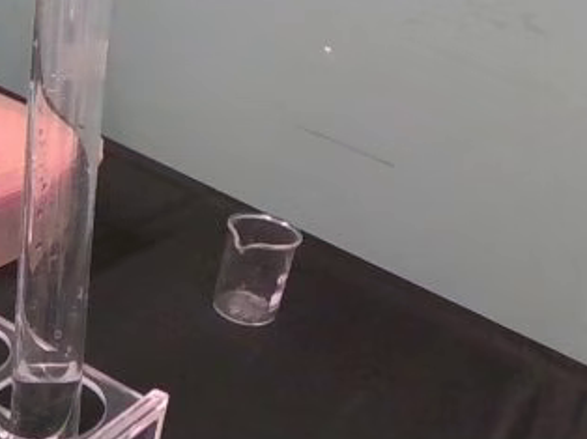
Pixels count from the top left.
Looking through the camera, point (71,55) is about 19 centimeters away.
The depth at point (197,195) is 52 centimeters.
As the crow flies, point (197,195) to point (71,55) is 33 centimeters.
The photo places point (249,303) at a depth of 39 centimeters.
